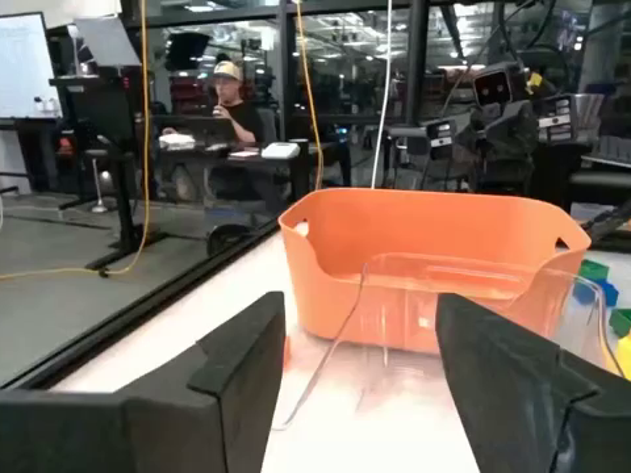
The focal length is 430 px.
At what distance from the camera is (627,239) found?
65.2 centimetres

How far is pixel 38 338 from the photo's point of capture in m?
2.006

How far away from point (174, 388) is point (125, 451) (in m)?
0.023

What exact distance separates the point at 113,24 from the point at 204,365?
8.358ft

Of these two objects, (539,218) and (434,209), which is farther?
(434,209)

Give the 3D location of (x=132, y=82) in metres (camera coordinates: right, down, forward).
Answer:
(-0.989, -0.832, 2.280)

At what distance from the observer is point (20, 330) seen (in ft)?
6.801

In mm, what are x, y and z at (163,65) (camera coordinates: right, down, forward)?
(-1269, -1431, 3538)

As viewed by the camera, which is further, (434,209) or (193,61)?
(193,61)

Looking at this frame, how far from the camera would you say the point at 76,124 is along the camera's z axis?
2.578 meters

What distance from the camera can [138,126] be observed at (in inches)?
94.29

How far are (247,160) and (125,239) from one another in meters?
1.406

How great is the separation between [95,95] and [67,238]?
1.490 m

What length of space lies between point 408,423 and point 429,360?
0.284 ft

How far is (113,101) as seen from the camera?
2.319 metres

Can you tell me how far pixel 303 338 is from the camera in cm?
43.6

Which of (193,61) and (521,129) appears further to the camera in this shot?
(193,61)

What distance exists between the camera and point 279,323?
9.1cm

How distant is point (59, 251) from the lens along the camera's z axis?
3.078m

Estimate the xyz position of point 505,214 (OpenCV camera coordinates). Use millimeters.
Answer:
(227, -26, 510)

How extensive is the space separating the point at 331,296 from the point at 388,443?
137mm

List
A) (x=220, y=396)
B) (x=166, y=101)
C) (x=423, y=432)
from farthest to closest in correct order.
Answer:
(x=166, y=101), (x=423, y=432), (x=220, y=396)

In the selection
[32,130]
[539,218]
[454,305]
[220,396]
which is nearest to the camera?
[220,396]
